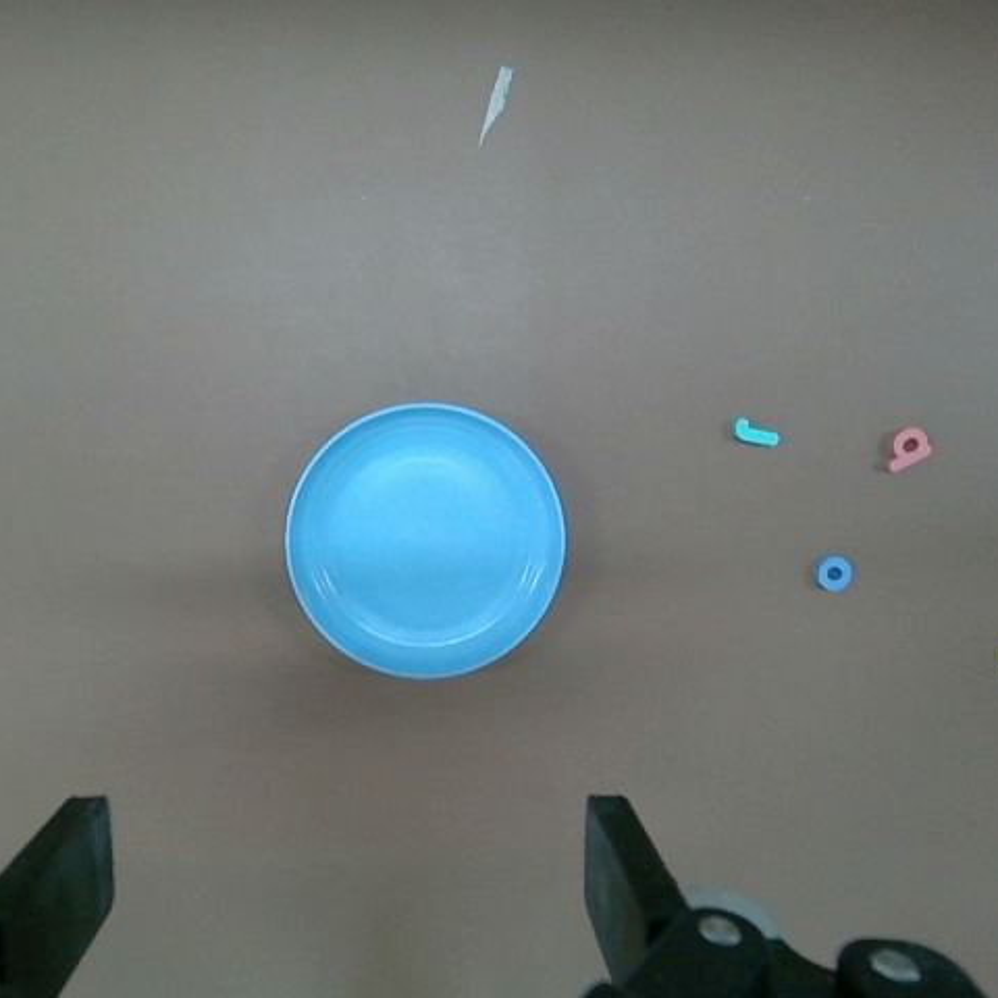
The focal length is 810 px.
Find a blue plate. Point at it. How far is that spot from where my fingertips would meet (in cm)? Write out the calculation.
Where the fingertips would meet: at (350, 812), depth ~ 16.4 cm
Blue plate: at (425, 535), depth ~ 58.7 cm
Ahead = object depth - fingertip depth = 58.7 - 16.4 = 42.3 cm
Right of the fingertips ~ 2.7 cm
Down from the fingertips ~ -4.2 cm
Straight-line distance = sqrt(ahead**2 + right**2 + down**2) = sqrt(42.3**2 + 2.7**2 + (-4.2)**2) = 42.6 cm
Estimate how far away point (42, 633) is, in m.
0.606
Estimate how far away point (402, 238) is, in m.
0.563
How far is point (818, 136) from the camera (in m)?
0.550
